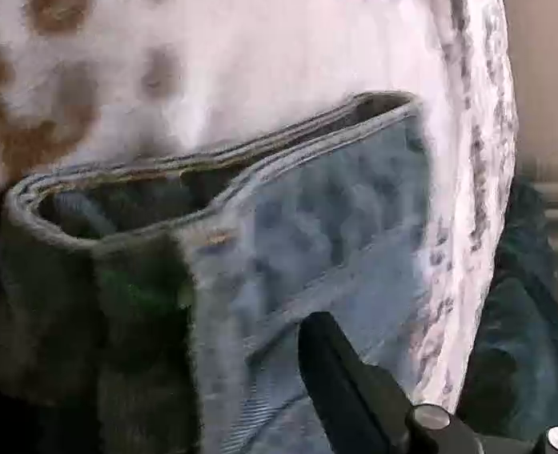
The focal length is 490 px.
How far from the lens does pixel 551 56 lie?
59.51 inches

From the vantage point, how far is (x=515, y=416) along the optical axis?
0.806 meters

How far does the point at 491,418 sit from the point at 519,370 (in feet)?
0.377

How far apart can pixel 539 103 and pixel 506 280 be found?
87.2cm

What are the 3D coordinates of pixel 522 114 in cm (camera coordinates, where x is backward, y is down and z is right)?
(-162.4, -37.6, 92.2)

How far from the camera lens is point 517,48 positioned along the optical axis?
1554mm

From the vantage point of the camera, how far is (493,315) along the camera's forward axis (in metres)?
0.972

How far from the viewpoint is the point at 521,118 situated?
162.9cm

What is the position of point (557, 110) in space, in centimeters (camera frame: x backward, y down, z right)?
(-156.4, -38.1, 105.5)

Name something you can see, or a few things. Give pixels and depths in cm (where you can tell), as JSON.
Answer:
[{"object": "pants", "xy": [234, 285]}, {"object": "dark green cloth", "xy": [523, 333], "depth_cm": 94.6}]

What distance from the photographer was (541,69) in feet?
5.058

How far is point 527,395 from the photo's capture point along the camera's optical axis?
0.834 meters

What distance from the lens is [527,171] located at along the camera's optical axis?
1.649 metres
